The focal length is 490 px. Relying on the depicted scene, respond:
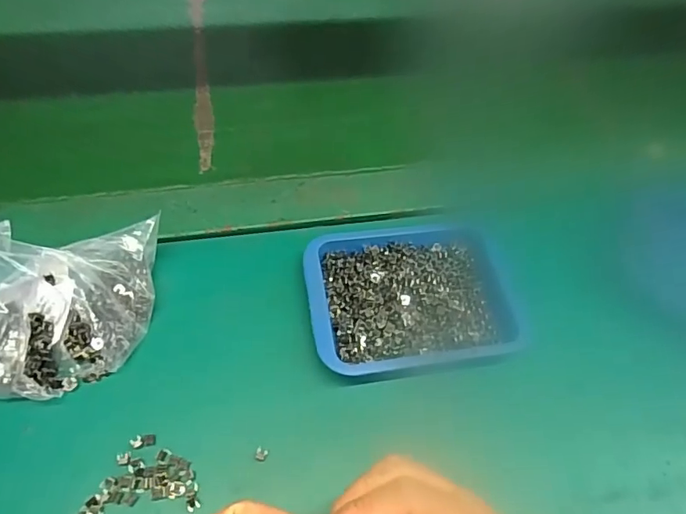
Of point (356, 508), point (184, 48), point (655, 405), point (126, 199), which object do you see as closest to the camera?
point (356, 508)

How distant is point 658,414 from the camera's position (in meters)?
0.358

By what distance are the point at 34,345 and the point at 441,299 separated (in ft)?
0.944

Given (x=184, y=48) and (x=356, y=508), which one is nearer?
(x=356, y=508)

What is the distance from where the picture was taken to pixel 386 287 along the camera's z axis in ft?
1.223

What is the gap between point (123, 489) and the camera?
300 millimetres

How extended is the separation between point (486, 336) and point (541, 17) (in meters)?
0.952

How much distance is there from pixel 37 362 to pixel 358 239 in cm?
24.3

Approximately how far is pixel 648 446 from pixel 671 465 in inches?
0.65

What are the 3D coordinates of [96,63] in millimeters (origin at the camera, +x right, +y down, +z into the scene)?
(-277, -218, 555)

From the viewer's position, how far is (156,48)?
0.567 metres

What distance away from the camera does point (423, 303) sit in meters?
0.376

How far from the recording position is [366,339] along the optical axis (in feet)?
1.173

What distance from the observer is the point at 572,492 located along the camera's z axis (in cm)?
32.3

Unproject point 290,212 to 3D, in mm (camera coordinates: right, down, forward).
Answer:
(-45, -39, 424)

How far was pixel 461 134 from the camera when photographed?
0.527 m

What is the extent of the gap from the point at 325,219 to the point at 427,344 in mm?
138

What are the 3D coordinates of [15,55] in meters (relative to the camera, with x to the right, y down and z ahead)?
(-0.362, -0.224, 0.546)

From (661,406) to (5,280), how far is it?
1.547ft

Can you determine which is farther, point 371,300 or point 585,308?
point 585,308

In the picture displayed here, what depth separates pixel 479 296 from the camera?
0.392m

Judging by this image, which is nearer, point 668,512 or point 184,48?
point 668,512

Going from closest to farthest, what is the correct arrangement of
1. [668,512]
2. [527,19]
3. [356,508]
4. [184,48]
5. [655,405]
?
1. [356,508]
2. [668,512]
3. [655,405]
4. [184,48]
5. [527,19]
